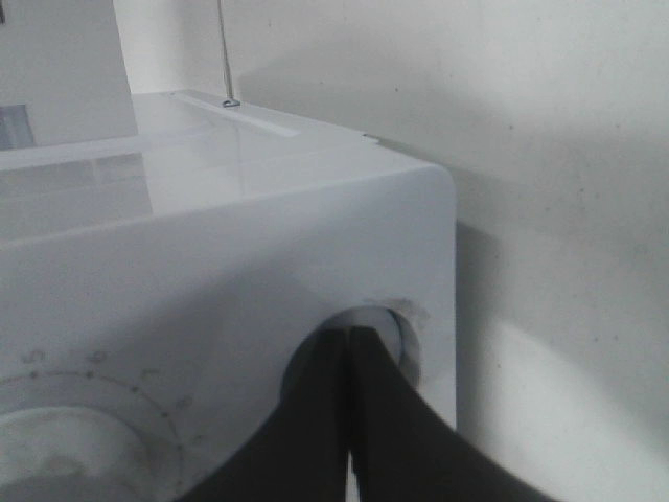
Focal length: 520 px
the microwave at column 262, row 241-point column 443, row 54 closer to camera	microwave at column 262, row 241
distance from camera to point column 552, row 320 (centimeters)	12
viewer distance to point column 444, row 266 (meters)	0.12
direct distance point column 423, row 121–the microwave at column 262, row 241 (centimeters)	8
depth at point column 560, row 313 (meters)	0.12
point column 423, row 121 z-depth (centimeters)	15
